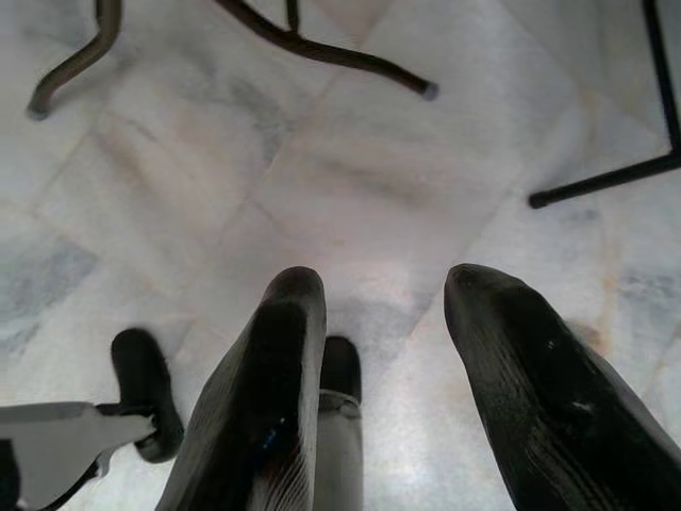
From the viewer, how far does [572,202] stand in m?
0.67

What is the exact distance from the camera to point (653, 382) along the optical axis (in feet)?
2.11

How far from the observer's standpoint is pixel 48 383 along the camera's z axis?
0.65m

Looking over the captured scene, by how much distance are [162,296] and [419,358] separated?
40.4 cm

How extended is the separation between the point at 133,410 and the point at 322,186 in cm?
41.1

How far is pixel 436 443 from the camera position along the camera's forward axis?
631 mm

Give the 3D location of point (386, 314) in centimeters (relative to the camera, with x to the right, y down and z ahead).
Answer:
(6.8, 9.3, 65.3)

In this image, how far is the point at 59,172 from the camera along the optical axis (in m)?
0.69

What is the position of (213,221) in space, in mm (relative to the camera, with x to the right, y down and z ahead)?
(-201, -48, 672)

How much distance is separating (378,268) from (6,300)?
0.58 m

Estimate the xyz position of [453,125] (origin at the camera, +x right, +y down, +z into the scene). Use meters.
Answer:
(0.178, -0.202, 0.681)

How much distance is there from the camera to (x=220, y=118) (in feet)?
2.26

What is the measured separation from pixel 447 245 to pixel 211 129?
1.367 feet

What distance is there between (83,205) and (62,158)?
0.292 feet

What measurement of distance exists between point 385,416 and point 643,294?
17.08 inches

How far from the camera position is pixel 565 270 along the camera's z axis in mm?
658

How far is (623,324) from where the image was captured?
651 mm

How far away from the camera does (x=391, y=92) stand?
68.7 centimetres
